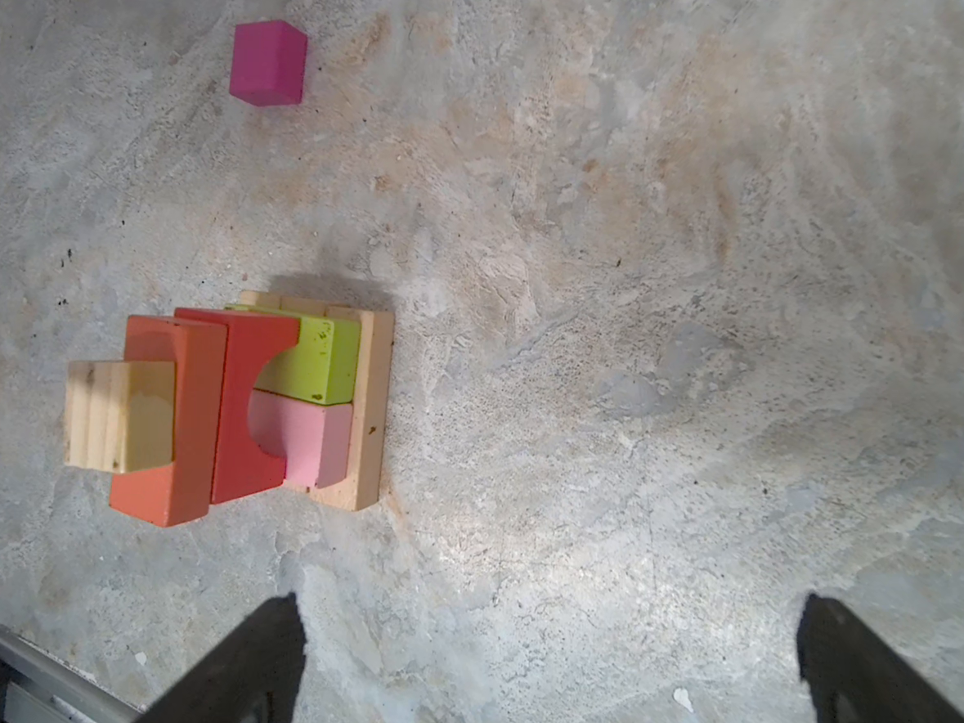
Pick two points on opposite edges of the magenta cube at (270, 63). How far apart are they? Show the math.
Real size ~ 3.3 cm
Opposite edges: (232, 60), (305, 67)
Apparent size = sqrt((305 - 232)**2 + (67 - 60)**2) = 73 px
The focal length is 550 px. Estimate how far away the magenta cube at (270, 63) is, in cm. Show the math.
Distance = focal length * real size / apparent size = 550 * 3.3 / 73 = 24.9 cm
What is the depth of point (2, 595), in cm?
33.5
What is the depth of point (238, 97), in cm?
25.8
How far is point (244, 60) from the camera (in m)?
0.25
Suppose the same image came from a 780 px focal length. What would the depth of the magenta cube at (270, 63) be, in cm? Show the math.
Distance = focal length * real size / apparent size = 780 * 3.3 / 73 = 35.3 cm
